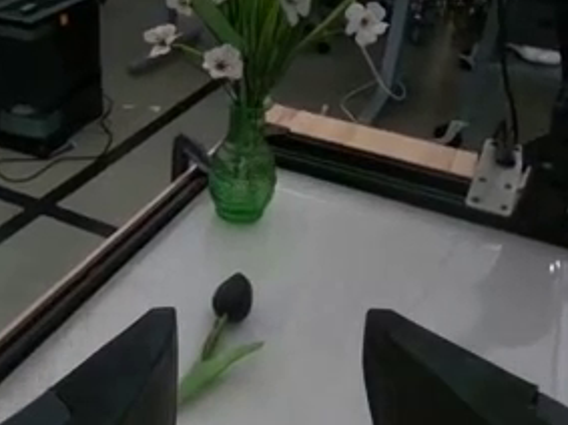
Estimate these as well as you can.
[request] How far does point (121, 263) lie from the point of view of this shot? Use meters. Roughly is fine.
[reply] 0.63 meters
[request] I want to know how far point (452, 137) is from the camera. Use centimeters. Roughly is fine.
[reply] 289 centimeters
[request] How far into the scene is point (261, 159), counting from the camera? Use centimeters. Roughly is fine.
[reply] 68 centimeters
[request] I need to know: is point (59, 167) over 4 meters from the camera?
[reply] No
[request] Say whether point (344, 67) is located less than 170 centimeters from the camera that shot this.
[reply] No
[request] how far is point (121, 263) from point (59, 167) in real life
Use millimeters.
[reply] 1962 millimeters
